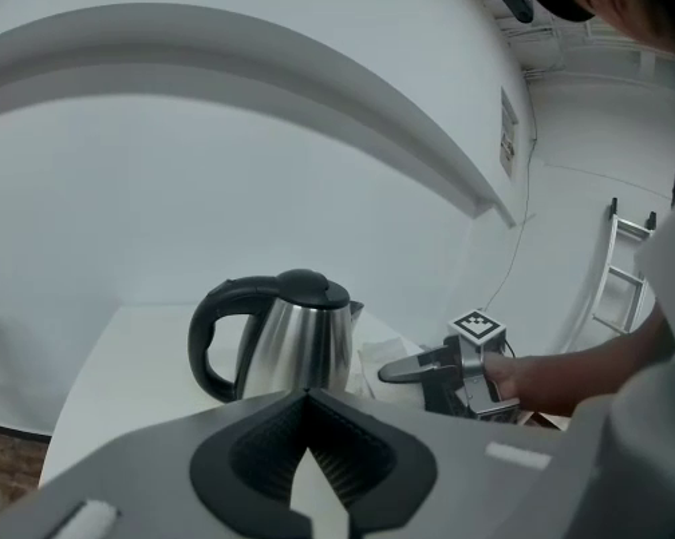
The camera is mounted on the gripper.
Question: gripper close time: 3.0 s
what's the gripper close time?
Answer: 3.0 s

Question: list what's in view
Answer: kettle, white table, grippers, fiducial marker, person's arm, ladder

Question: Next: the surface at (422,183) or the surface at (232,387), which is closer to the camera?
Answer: the surface at (232,387)

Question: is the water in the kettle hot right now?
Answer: Can't tell from a photo whether there's water in it or how hot it is.

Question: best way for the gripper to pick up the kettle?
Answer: Grip it by the black handle and keep it upright in case there's liquid inside.

